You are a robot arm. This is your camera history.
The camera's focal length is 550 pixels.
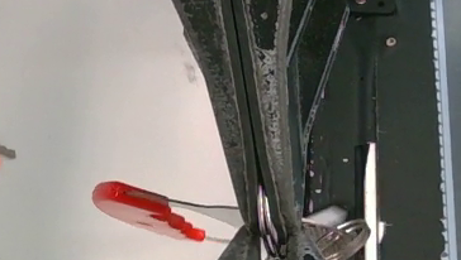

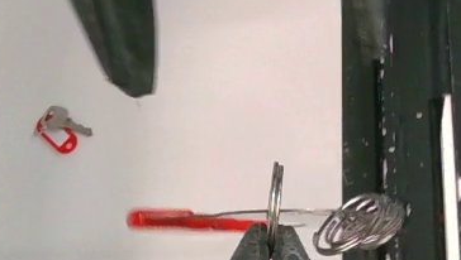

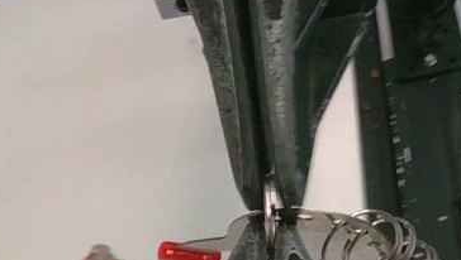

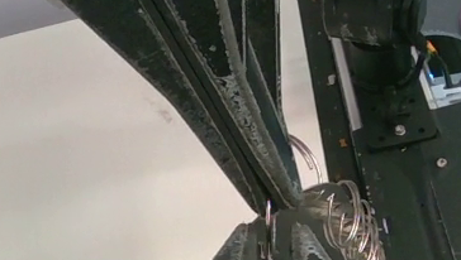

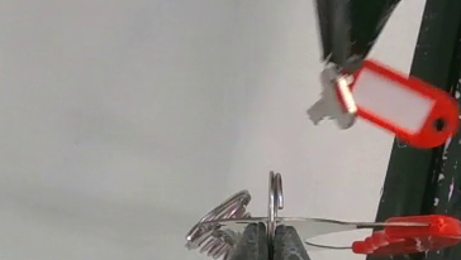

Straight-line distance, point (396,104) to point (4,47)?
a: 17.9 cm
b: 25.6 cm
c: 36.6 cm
c
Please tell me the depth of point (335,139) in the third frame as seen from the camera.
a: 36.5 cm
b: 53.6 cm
b
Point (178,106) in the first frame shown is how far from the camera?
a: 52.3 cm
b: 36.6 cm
a
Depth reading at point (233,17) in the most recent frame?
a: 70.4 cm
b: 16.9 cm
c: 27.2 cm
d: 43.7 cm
d
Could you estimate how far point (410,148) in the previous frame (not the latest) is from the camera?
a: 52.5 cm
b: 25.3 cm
a
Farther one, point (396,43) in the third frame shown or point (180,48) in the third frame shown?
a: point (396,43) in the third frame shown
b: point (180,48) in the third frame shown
b
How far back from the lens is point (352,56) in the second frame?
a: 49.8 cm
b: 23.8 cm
a
